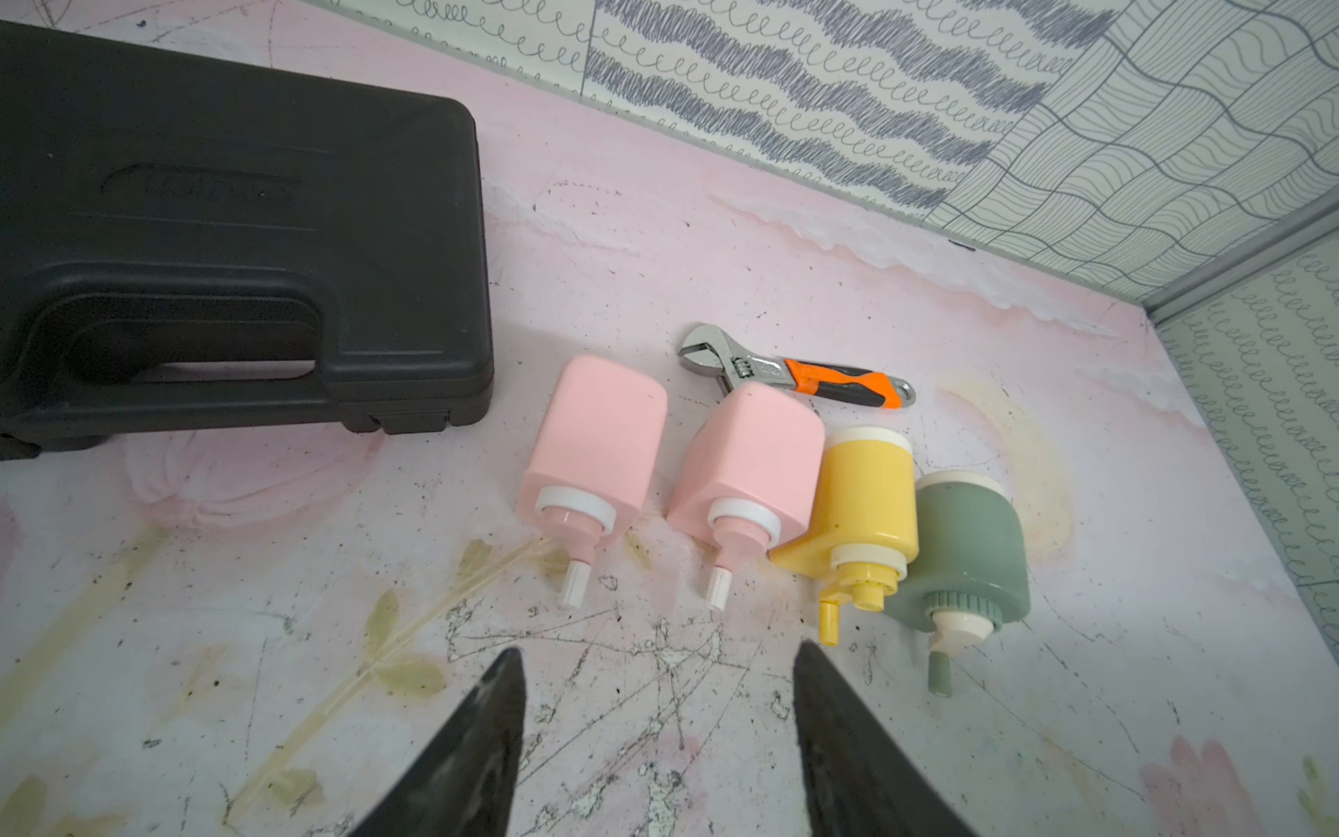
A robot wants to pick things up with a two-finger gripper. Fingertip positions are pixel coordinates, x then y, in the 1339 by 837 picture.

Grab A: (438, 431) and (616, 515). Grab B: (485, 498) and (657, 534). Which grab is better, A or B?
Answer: B

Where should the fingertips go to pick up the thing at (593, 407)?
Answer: [[515, 434], [660, 490]]

